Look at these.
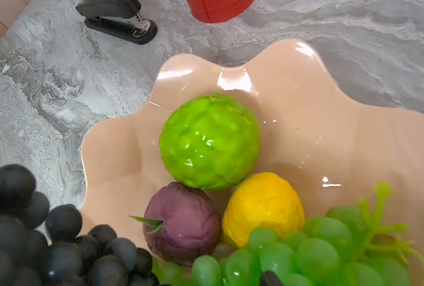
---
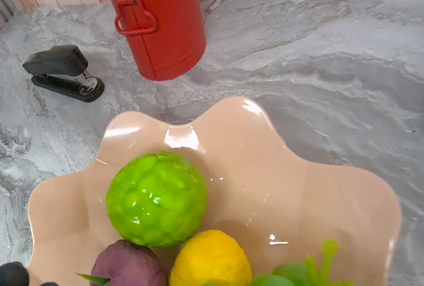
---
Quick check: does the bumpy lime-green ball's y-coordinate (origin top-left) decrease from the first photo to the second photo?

no

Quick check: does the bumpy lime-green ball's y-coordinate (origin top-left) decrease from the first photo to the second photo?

no

